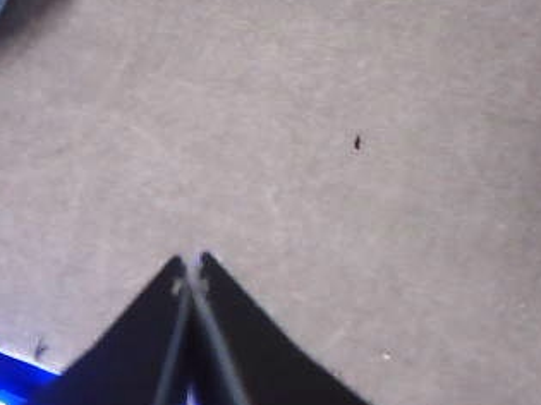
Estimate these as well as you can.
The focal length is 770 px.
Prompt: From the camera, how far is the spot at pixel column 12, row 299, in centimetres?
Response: It's 34.4 cm away.

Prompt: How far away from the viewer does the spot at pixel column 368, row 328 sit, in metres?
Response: 0.326 m, roughly.

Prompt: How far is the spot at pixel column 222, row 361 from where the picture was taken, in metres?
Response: It's 0.097 m away.

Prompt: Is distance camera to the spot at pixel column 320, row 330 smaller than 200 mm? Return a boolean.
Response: False

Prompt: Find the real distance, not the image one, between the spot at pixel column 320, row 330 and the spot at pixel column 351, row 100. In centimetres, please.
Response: Estimated: 9.7 cm.

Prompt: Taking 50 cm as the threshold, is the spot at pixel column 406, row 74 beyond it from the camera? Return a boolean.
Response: False

